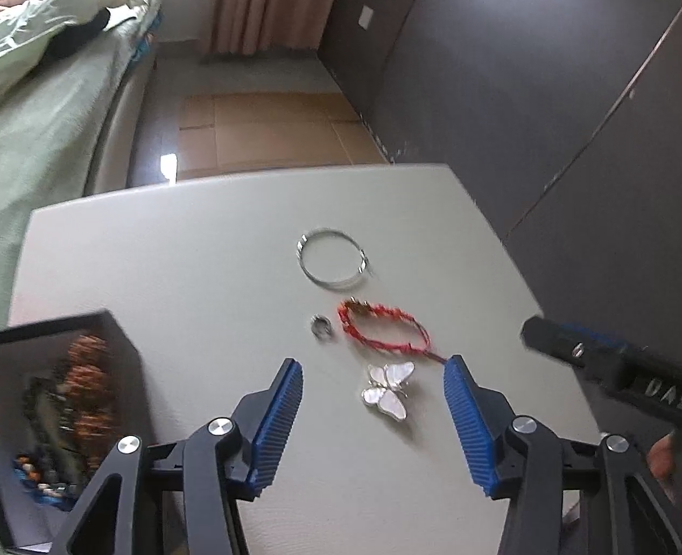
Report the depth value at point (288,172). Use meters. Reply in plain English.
The z-distance from the camera to point (288,172) is 0.293 m.
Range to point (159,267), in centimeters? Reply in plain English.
Relative to the camera, point (159,267) sits at a depth of 21.1 cm.
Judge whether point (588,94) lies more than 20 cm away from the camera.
Yes
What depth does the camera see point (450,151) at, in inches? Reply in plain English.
Seen from the camera, point (450,151) lies at a depth of 31.7 in.
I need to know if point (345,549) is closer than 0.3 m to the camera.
Yes
